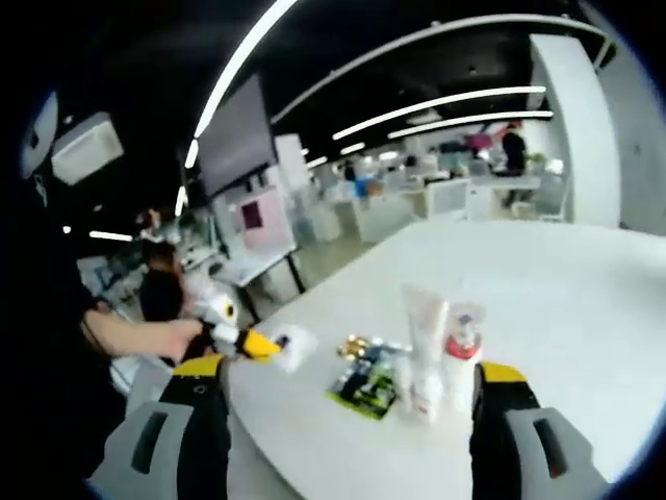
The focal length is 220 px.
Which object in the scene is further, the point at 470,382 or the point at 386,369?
the point at 386,369

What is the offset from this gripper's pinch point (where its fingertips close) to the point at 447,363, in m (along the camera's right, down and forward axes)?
(0.104, 0.059, 0.083)

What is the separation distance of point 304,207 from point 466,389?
412.6 cm

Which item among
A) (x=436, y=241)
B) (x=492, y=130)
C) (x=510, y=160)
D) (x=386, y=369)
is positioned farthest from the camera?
(x=492, y=130)

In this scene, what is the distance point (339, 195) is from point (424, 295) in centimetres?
324.1

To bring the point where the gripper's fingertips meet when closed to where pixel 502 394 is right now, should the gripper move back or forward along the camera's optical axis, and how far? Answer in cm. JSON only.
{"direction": "back", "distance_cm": 7.2}

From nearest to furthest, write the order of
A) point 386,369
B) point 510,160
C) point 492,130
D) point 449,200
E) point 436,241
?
point 386,369 → point 436,241 → point 449,200 → point 510,160 → point 492,130

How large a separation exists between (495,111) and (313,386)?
16.931 ft

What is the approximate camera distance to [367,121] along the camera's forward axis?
13.820 feet

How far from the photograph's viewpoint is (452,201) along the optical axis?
5.576 ft

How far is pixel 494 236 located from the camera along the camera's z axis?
71.9 centimetres

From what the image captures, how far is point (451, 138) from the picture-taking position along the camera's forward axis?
12.134ft

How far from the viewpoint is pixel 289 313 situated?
636 mm

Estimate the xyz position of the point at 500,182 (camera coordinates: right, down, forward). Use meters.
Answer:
(1.772, -0.897, 1.963)

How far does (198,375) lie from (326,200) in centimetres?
364.7

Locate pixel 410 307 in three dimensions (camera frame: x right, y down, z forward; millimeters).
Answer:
(75, 54, 243)

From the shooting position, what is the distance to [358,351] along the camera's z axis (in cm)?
41.1

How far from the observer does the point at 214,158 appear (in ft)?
2.436

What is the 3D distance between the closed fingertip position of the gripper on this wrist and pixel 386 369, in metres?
0.262

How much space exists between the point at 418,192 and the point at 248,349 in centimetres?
254.6

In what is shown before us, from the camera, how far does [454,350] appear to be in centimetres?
20.4

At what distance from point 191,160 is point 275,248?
3918 mm

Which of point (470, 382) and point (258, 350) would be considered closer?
point (470, 382)

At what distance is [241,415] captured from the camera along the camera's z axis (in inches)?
11.97

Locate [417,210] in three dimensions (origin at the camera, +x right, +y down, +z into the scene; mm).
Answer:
(868, -601, 2507)

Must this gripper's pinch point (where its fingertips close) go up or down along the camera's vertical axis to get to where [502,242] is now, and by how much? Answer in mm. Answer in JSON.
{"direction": "up", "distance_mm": 124}

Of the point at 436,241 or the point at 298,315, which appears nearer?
the point at 298,315
